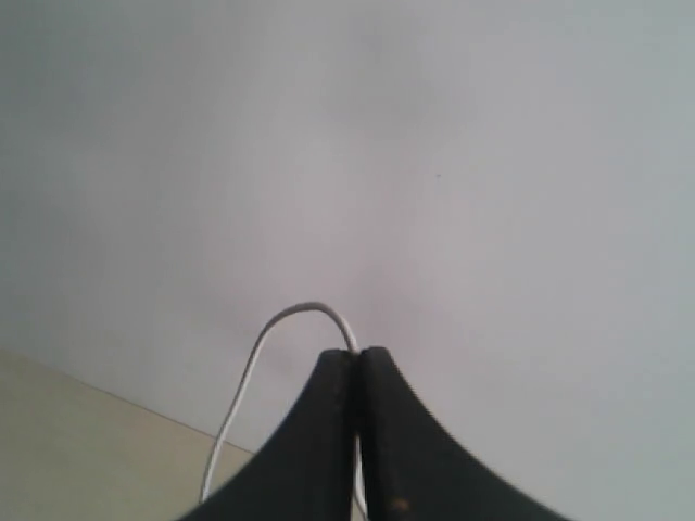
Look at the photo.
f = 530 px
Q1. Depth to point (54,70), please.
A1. 0.722 metres

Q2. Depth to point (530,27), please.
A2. 0.521 metres

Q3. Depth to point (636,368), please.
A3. 0.611 metres

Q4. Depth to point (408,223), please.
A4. 0.637 metres

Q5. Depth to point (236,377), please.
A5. 0.825 metres

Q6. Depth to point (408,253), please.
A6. 0.652 metres

